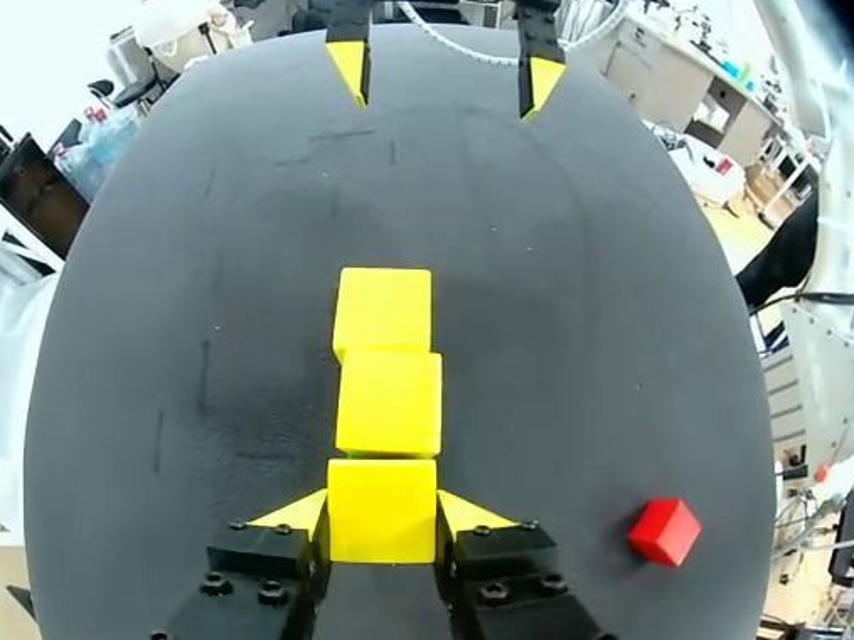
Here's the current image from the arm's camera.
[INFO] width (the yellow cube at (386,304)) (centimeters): 3.0
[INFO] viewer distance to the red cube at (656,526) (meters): 0.140
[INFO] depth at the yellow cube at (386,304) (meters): 0.114
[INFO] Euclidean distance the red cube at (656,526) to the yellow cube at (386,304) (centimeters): 19.3
